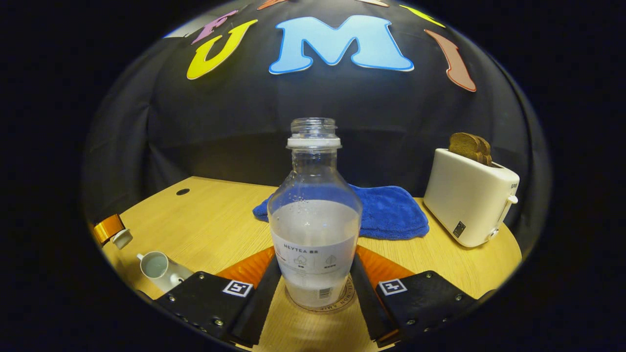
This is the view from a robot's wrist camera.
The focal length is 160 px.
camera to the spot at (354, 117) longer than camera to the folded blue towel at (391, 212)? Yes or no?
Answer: yes
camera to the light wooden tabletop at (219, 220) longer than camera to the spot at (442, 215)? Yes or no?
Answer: yes
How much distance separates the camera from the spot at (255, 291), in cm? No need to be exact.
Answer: 6 centimeters
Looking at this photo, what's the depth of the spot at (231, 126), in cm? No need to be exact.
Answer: 36 centimeters
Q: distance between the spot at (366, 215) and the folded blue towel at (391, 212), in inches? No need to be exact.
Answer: 2 inches
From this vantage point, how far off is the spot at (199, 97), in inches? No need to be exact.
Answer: 13 inches
